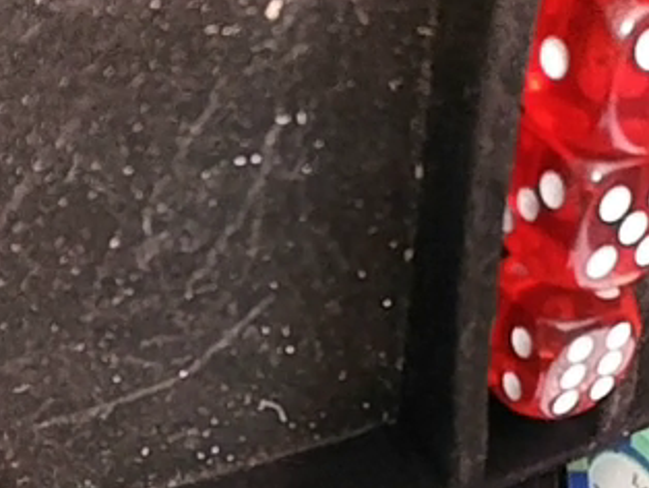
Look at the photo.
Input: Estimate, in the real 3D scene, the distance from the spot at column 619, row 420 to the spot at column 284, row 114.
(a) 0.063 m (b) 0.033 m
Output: (a)
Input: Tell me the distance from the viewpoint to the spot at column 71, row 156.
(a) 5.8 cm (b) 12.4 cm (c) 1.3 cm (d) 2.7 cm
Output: (a)
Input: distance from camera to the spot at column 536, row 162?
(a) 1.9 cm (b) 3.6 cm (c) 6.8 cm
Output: (c)
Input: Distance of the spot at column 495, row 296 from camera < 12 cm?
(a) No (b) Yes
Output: (b)
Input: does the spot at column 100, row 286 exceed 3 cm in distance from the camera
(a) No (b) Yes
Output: (b)
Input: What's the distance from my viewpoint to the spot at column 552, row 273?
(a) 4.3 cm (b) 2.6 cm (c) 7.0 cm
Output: (c)
